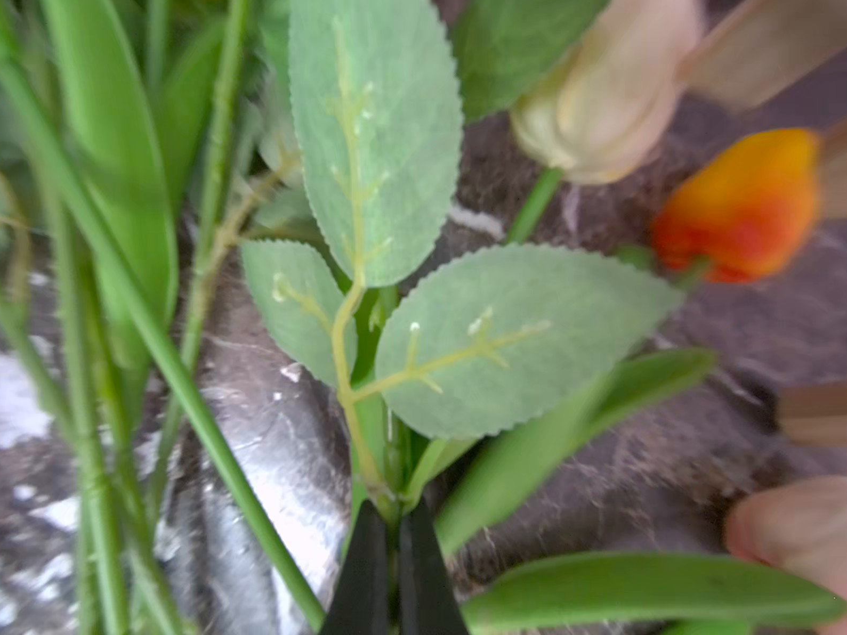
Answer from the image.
The stem seen at [42, 134] is located 12.0 cm from the end effector's fingertips.
